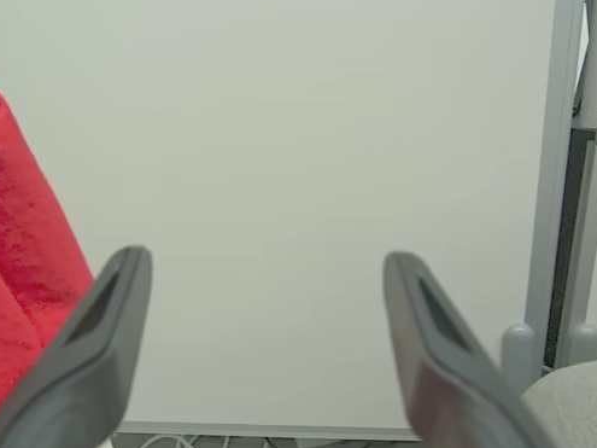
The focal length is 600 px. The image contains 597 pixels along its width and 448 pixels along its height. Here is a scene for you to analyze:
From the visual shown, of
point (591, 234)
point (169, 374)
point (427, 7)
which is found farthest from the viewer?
point (169, 374)

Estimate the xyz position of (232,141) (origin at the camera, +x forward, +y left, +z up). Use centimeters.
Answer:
(69.9, 8.0, 9.7)

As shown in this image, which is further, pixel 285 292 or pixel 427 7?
pixel 285 292

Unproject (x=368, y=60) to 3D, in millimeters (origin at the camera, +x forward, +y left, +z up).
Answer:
(661, -75, 179)

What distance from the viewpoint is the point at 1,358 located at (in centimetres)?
15.4

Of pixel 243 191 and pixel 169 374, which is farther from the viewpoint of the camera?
pixel 169 374

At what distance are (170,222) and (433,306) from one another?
67.1cm

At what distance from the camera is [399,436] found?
814 mm

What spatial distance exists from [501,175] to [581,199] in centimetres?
10.0

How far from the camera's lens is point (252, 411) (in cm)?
81.8

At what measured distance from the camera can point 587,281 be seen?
728mm

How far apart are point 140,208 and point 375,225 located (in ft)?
0.96

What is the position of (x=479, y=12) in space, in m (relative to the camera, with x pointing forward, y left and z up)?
(0.637, -0.190, 0.223)

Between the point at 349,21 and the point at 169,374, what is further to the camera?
the point at 169,374

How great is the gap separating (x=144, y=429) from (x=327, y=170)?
0.46 m

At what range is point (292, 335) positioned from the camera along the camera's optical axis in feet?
2.55

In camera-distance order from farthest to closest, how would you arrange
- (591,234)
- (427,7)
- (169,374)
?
(169,374), (591,234), (427,7)

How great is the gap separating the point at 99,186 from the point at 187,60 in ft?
0.63

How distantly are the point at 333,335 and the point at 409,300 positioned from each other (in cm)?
69.4

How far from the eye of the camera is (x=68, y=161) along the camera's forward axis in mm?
721

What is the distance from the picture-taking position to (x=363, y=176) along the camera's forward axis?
2.305ft

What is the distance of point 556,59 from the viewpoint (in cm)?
64.9

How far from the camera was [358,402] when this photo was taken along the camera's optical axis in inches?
31.59
